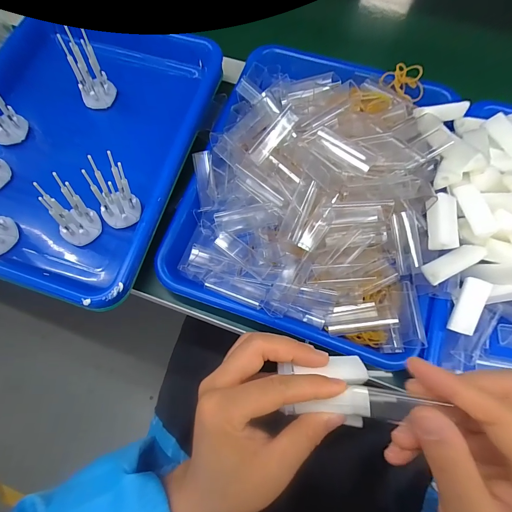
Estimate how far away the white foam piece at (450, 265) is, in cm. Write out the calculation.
Opposite edges: (425, 278), (484, 247)
Actual span ~ 5.5 cm
Span in pixels = sqrt((484 - 425)**2 + (278 - 247)**2) = 67 px
Focal length ~ 310 px
Distance = focal length * actual span / span in pixels = 310 * 5.5 / 67 = 25.4 cm
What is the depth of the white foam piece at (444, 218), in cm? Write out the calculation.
Opposite edges: (441, 192), (443, 250)
Actual span ~ 4.8 cm
Span in pixels = sqrt((443 - 441)**2 + (250 - 192)**2) = 58 px
Distance = focal length * actual span / span in pixels = 310 * 4.8 / 58 = 25.7 cm
